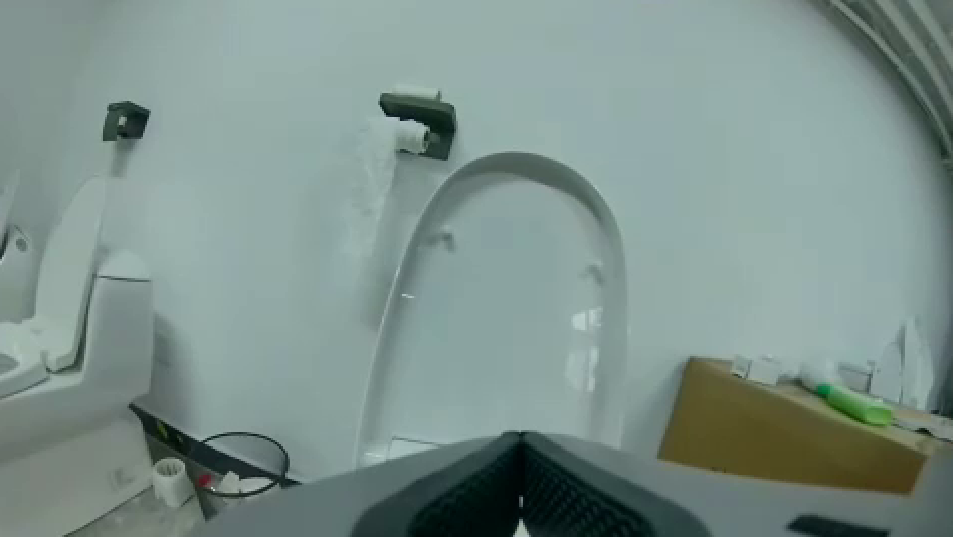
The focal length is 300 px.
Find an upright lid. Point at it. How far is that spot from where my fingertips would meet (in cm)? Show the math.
Where the fingertips would meet: at (535, 422), depth ≈ 11.0 cm
Upright lid: at (515, 288), depth ≈ 48.1 cm
Forward = object depth - fingertip depth = 48.1 - 11.0 = 37.1 cm
Right of the fingertips ≈ -0.6 cm
Down from the fingertips ≈ -4.4 cm
Distance = sqrt(forward^2 + right^2 + down^2) = sqrt(37.1^2 + (-0.6)^2 + (-4.4)^2) = 37.4 cm
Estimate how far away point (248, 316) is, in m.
0.625
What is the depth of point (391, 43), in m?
0.642
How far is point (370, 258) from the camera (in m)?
0.656
